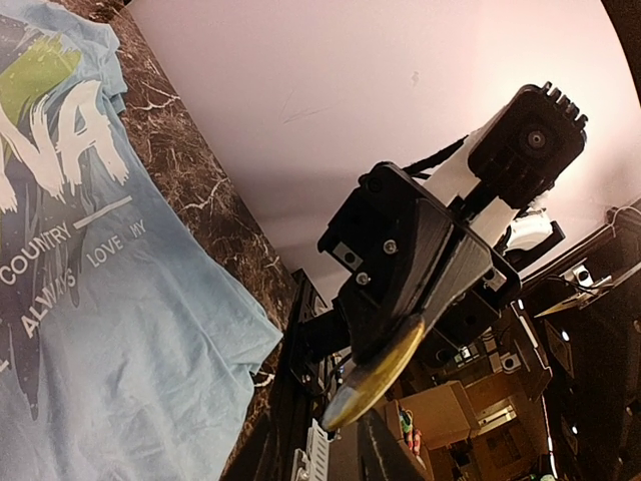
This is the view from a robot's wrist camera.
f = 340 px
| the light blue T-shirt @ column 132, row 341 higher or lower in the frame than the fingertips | Higher |
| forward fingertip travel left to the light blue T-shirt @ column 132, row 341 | 10.5 centimetres |
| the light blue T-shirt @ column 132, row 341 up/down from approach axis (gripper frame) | Down 6.5 centimetres |
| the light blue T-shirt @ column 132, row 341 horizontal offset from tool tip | Left 13.0 centimetres |
